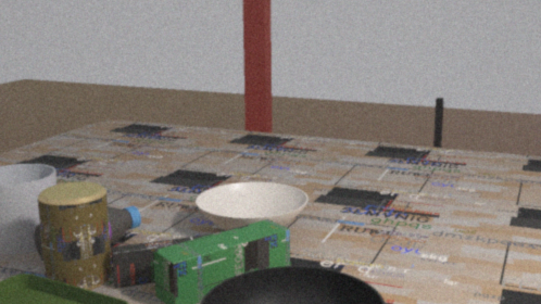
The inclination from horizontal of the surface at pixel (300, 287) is 78°.
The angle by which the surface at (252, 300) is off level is 70°.
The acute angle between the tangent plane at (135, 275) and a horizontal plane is 90°.
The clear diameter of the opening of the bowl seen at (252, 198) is 6 inches.
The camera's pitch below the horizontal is 15°.
